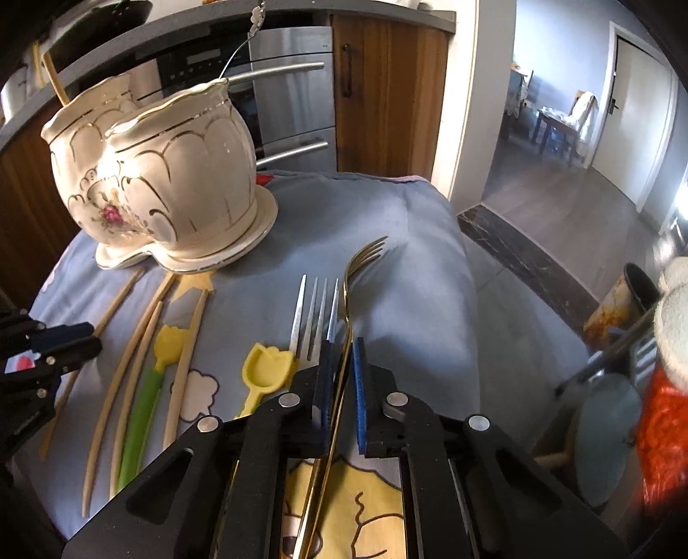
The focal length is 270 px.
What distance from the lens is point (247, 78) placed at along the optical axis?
0.373 m

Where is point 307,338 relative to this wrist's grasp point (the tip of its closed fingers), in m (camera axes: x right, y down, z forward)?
(-0.020, -0.008, 0.006)

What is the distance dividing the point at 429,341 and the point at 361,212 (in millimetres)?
111

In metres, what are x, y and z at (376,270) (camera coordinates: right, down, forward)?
(0.020, -0.009, 0.163)

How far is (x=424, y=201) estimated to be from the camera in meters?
0.205

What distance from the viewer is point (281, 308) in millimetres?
148

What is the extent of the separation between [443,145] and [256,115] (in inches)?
26.23

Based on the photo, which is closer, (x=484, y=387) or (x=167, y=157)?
(x=167, y=157)

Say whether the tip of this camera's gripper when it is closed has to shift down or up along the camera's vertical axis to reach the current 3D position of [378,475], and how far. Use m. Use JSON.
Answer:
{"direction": "down", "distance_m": 0.045}

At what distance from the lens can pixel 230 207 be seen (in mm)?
139

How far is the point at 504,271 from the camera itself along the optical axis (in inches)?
32.84

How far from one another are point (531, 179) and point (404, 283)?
1.867 meters

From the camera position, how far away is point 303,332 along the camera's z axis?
138mm

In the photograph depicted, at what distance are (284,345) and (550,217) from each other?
155.1 centimetres

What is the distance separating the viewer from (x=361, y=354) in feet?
0.344

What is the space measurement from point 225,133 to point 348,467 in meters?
0.172

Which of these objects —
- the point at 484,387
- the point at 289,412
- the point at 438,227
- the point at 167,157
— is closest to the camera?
the point at 289,412

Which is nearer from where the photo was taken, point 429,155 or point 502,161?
point 429,155

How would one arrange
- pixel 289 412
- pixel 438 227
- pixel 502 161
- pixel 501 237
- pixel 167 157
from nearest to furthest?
pixel 289 412
pixel 167 157
pixel 438 227
pixel 501 237
pixel 502 161

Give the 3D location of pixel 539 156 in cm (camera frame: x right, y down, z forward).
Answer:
(179.8, -117.8, 174.0)

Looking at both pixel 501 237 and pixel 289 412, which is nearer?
pixel 289 412

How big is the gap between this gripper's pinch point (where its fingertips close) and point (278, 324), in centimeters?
4.2

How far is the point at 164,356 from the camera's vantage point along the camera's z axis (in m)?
0.125

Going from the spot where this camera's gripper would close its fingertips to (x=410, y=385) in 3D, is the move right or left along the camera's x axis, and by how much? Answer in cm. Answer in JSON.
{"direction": "right", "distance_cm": 3.0}

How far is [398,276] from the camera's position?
15.9 cm

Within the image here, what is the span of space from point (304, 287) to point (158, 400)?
0.364ft

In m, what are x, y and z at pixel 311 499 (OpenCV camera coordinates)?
(-0.014, 0.090, 0.083)
